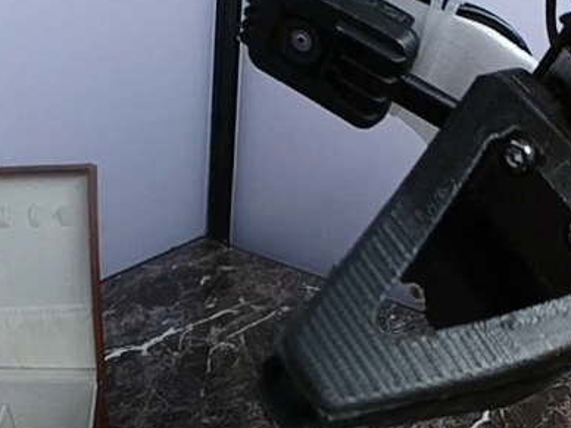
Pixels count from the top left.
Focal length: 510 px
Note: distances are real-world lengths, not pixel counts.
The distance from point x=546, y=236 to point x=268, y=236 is 74.9 centimeters.
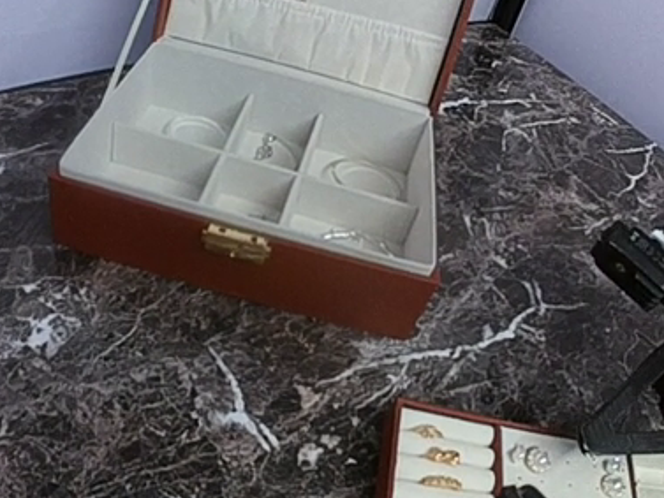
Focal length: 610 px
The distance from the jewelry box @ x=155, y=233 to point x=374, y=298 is 13.1 centimeters.
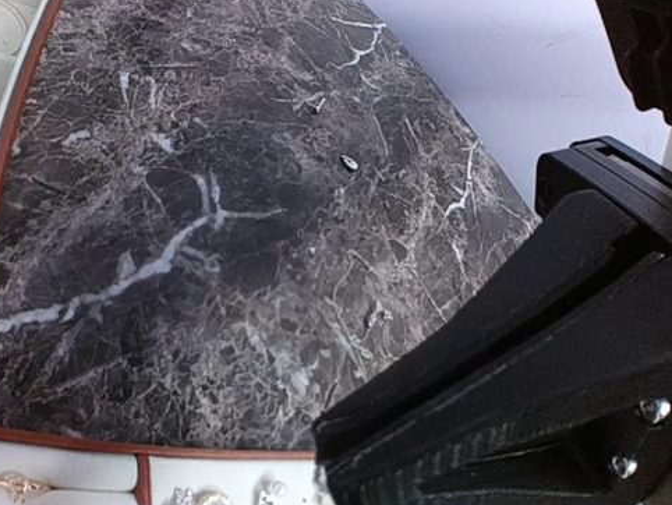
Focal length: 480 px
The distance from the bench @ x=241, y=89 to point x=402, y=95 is 20.7 centimeters.
